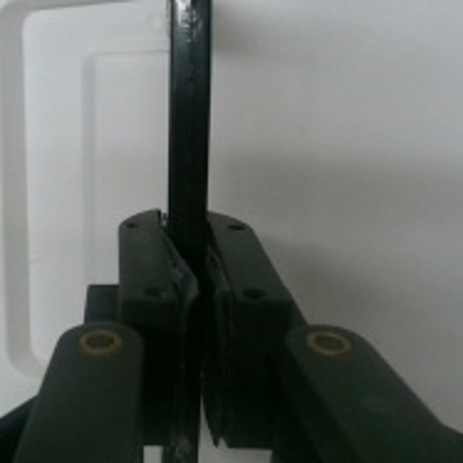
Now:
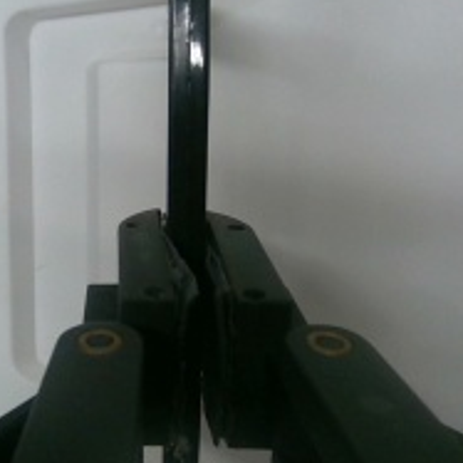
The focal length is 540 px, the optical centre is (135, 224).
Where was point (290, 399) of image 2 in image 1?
on the gripper
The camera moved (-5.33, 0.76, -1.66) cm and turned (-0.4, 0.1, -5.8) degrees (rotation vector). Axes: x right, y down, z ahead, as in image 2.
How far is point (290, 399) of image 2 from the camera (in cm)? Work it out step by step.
Match in image 1: it moves with the camera, so can't triangulate
Estimated depth ≈ 6.7 cm
